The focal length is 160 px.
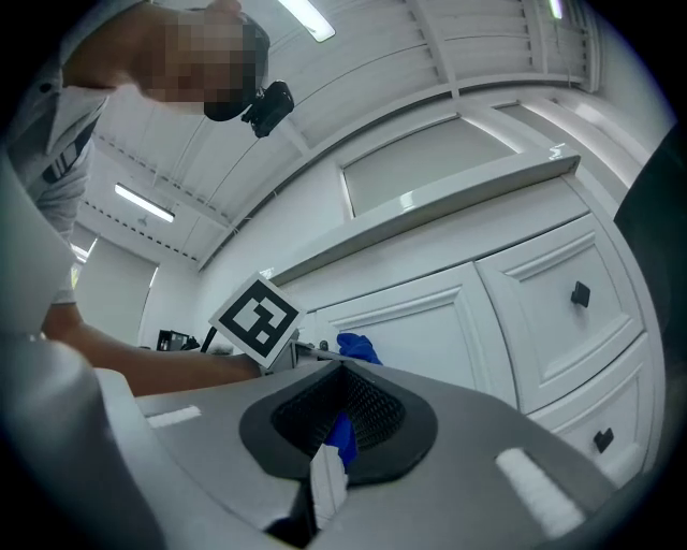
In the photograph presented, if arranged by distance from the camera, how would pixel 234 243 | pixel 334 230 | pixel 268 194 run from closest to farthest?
pixel 334 230
pixel 268 194
pixel 234 243

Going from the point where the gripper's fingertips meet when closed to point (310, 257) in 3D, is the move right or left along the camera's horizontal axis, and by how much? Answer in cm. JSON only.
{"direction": "left", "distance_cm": 6.1}

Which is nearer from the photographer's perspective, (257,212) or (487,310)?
(487,310)

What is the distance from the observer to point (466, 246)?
0.706 feet

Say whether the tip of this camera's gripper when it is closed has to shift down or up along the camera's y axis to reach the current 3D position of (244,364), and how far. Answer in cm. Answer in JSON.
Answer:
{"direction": "down", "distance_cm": 3.0}

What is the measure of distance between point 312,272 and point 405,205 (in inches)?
9.26

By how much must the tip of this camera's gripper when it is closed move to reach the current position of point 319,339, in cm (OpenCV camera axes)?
(-3.9, 6.5, 18.5)

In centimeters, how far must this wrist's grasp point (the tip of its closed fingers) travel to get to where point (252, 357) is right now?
6.9

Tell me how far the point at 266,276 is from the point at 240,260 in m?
1.956

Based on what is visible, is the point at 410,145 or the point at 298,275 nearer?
the point at 298,275

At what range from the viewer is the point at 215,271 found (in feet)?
8.467

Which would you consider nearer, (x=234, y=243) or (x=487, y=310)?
(x=487, y=310)

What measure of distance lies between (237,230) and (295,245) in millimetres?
1953

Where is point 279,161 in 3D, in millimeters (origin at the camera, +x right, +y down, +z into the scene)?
(-859, -1547, 1814)

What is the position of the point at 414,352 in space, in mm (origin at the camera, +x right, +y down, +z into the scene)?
(101, 107, 207)

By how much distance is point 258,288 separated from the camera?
0.141 metres

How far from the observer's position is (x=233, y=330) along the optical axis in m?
0.115

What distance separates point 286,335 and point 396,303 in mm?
171

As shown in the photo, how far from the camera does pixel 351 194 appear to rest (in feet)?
4.830

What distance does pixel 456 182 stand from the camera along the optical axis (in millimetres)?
216

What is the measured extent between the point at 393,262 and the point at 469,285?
0.125 metres

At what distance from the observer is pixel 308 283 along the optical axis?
0.360m

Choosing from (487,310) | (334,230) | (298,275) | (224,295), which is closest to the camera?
(487,310)

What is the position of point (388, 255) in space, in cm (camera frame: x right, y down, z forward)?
(7.9, -4.0, 28.3)

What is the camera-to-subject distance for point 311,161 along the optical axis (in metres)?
1.825

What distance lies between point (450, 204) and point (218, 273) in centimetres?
318.3

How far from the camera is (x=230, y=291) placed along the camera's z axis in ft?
5.926
